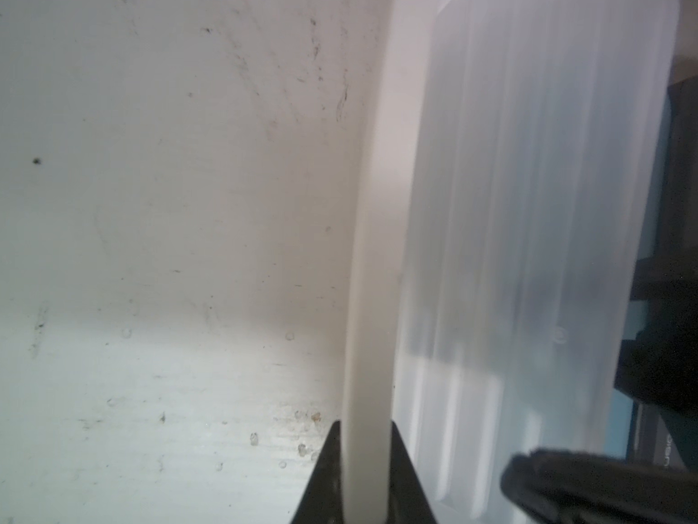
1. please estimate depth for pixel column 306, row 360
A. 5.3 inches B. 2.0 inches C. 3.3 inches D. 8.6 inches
A
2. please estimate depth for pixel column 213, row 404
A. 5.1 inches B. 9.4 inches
A
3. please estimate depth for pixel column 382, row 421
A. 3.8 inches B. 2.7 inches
B
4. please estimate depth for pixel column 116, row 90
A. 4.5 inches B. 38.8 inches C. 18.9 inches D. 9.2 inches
A
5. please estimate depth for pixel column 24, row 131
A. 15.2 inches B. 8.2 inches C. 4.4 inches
C
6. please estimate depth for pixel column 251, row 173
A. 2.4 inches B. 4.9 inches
B
